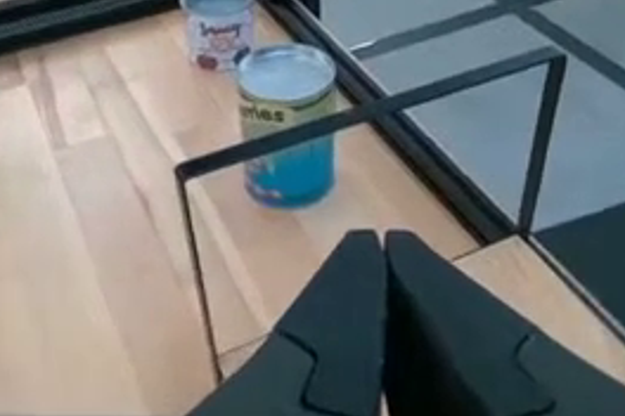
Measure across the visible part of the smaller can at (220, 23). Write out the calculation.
True size ≈ 6.0 cm
Edge pixels: (185, 23), (254, 23)
Apparent size = 254 − 185 = 69 px
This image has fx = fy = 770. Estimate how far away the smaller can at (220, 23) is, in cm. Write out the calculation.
Depth = focal length × true size ÷ apparent size = 770 × 6.0 ÷ 69 = 67.0 cm
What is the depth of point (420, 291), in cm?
8.4
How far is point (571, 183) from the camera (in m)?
1.803
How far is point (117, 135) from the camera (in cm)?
63.0
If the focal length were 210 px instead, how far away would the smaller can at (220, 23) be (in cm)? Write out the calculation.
Depth = focal length × true size ÷ apparent size = 210 × 6.0 ÷ 69 = 18.3 cm
